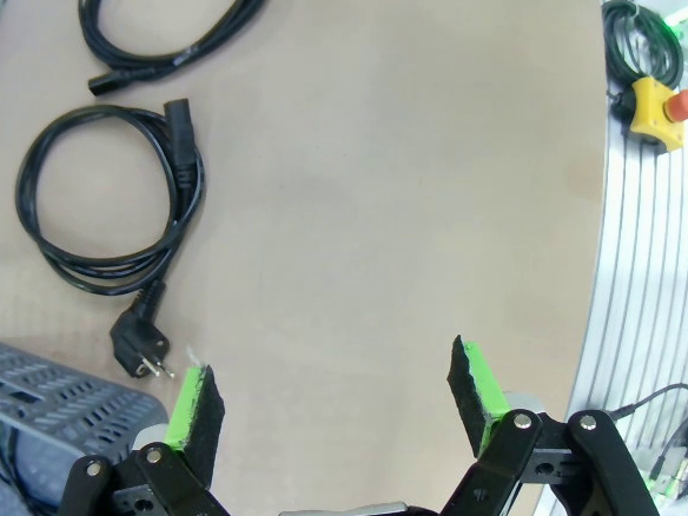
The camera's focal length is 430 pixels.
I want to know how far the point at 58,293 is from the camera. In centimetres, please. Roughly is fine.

The camera is 28 cm from the point at 58,293.

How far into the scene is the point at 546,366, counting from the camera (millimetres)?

301 mm, roughly.

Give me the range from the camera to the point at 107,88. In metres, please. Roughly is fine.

0.28 m or so.

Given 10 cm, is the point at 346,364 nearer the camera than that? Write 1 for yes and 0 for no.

0

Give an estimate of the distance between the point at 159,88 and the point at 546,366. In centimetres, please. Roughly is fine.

About 37 cm, straight-line.

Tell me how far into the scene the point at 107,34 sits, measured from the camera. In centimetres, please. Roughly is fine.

The camera is 29 cm from the point at 107,34.

